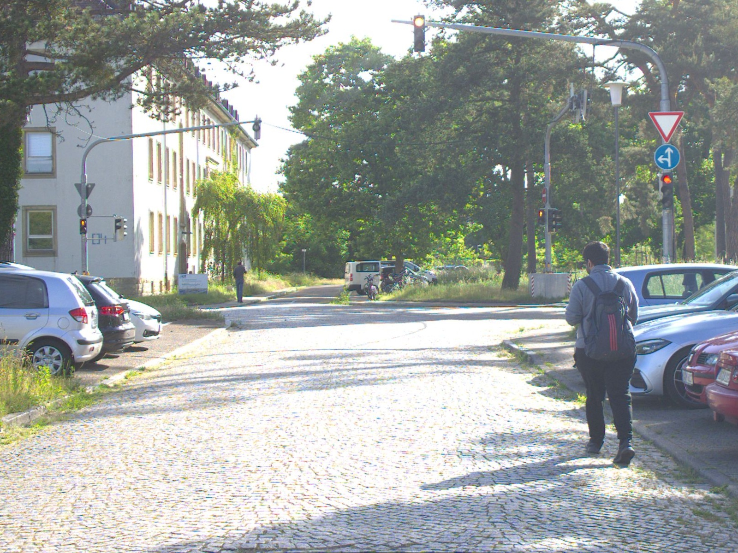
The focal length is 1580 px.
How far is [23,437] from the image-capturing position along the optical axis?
14796 mm

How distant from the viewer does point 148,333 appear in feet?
95.1

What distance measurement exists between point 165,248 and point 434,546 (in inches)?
2625

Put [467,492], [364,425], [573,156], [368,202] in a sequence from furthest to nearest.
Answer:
[368,202] > [573,156] > [364,425] > [467,492]

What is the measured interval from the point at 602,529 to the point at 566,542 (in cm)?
44

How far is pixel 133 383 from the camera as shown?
70.3 ft

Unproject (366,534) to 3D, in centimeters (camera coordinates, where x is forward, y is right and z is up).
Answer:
(888, -1, -144)

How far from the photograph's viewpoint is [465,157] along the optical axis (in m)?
67.2

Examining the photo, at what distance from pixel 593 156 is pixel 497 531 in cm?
5299

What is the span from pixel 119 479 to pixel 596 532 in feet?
12.7

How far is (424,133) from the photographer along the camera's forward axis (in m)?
65.4

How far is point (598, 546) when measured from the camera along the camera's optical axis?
8.70 m

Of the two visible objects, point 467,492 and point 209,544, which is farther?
point 467,492

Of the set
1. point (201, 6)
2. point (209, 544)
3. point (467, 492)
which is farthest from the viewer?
point (201, 6)

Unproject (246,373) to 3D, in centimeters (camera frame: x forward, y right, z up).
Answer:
(2216, -171, -135)

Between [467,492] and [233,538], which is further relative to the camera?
[467,492]

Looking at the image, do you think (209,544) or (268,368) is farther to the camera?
(268,368)

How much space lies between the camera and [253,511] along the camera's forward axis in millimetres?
9610

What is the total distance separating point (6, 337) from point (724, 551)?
14.2 metres

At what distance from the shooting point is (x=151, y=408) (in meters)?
17.2

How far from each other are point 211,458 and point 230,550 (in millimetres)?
3906

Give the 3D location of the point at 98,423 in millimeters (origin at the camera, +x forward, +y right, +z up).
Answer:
(15544, -2652, -1437)

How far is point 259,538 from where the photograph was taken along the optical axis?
8697 millimetres
